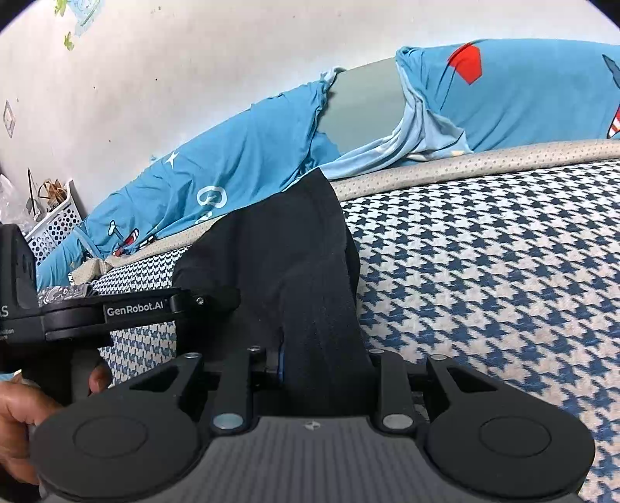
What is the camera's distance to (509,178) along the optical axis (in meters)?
0.271

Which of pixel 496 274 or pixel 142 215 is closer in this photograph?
pixel 496 274

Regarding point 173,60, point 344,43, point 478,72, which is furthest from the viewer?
point 173,60

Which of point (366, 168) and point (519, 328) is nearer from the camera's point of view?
point (519, 328)

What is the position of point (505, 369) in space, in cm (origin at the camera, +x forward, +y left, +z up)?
(14.4, -12.1, -6.3)

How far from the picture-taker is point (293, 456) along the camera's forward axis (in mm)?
46

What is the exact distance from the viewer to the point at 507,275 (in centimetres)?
18.9

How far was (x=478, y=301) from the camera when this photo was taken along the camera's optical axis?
0.188 meters

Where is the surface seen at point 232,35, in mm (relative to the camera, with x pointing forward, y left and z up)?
(380, 144, 422)

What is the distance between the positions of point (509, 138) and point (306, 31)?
1.160 feet

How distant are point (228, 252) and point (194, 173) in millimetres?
360

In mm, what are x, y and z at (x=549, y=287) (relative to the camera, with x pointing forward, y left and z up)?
(162, -178, -14)

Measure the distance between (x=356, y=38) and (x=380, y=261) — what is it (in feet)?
1.205

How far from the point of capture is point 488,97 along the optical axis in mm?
275

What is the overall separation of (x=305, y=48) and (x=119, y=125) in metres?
0.517

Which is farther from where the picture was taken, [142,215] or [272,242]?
[142,215]

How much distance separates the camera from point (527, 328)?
0.504 ft

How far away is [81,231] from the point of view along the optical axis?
69.8 centimetres

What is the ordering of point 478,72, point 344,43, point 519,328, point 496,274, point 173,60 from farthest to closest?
point 173,60
point 344,43
point 478,72
point 496,274
point 519,328

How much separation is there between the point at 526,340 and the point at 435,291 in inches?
3.30

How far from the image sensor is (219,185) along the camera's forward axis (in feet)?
1.572

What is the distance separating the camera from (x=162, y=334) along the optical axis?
342mm

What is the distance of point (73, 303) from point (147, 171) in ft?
1.874
